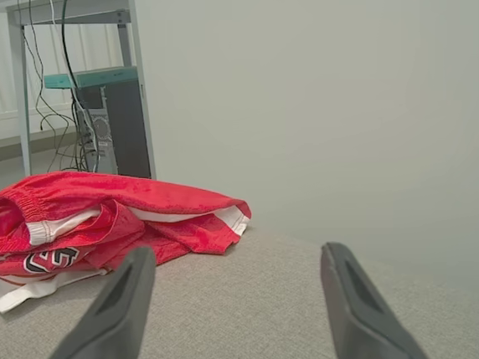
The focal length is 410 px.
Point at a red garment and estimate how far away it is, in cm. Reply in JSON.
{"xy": [62, 223], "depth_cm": 37.4}
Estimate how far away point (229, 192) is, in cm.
92.1
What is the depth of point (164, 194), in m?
0.460
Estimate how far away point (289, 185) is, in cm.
82.2
